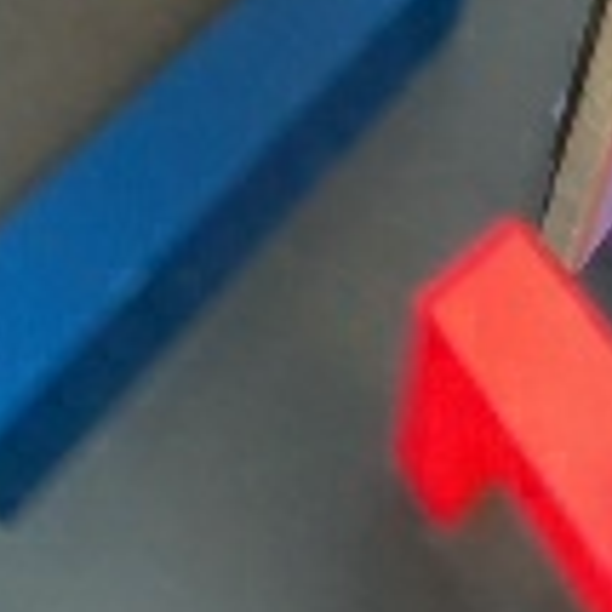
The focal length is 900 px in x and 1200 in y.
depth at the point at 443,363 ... 20.3 cm
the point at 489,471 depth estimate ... 24.6 cm
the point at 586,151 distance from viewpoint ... 12.7 cm
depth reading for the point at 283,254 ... 28.3 cm
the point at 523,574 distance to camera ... 24.5 cm
